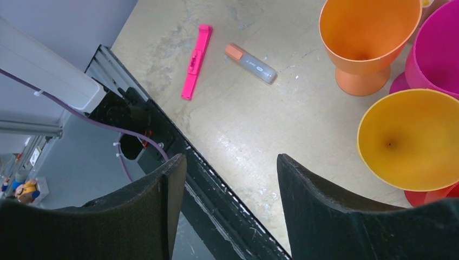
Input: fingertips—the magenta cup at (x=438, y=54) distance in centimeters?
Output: Roughly 25.4 centimeters
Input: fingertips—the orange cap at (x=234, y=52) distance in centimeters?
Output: Roughly 34.1 centimeters
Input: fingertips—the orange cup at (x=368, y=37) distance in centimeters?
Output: Roughly 24.7 centimeters
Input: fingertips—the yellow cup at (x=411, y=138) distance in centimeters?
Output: Roughly 20.6 centimeters
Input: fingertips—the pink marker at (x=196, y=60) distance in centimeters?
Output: Roughly 38.9 centimeters
